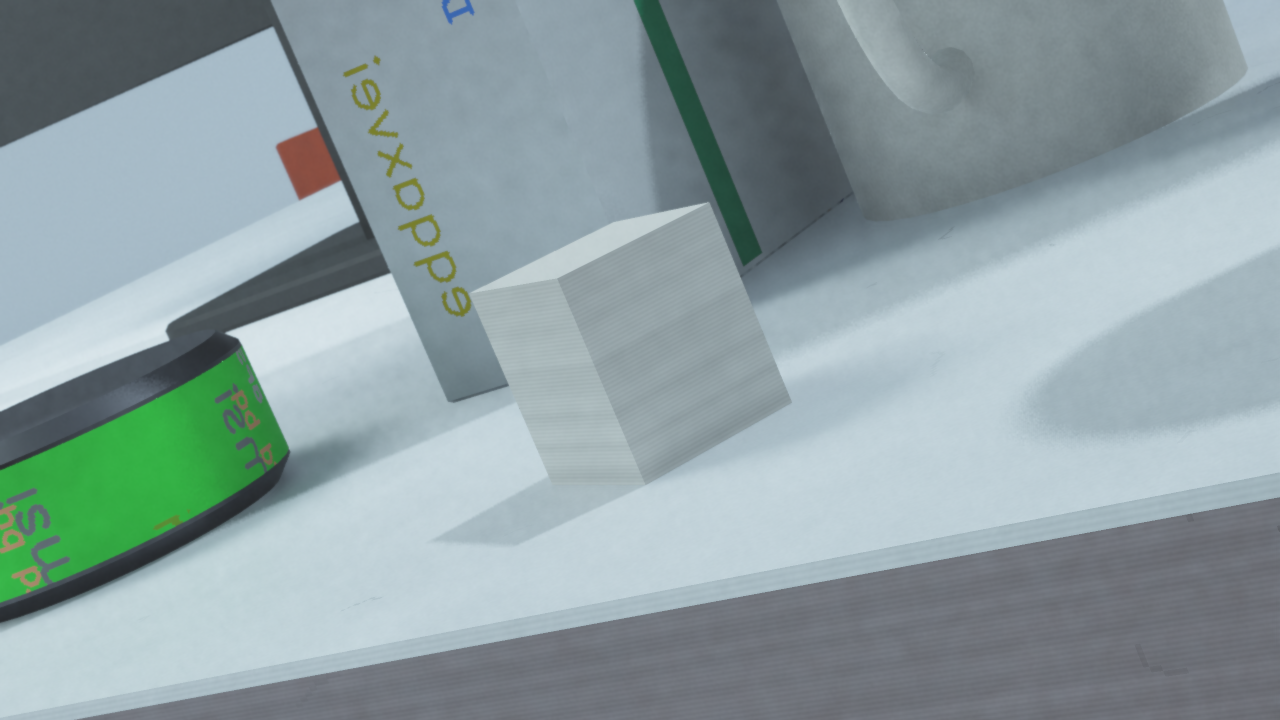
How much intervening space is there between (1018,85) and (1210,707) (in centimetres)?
23.8

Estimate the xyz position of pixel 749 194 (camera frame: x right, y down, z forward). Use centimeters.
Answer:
(2.5, -3.8, 52.1)

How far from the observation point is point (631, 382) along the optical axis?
1.163 feet

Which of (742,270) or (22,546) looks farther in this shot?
(742,270)

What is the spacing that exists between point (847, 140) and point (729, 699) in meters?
0.233

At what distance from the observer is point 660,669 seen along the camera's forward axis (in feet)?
0.974

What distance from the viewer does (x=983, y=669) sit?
0.269m

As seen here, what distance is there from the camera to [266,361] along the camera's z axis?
741mm

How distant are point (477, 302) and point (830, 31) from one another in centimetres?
14.6

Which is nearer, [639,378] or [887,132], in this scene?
[639,378]

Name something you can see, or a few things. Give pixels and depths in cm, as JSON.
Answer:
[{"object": "block", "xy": [632, 349], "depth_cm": 35.5}]

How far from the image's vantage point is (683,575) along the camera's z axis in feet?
0.975

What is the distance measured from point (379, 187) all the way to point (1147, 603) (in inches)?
10.74

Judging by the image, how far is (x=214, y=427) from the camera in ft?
1.563

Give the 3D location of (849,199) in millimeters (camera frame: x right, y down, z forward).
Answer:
(51, -39, 559)

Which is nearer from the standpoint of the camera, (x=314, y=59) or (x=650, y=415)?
(x=650, y=415)

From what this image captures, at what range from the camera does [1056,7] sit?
46.8 cm

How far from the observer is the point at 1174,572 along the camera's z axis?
0.251 meters
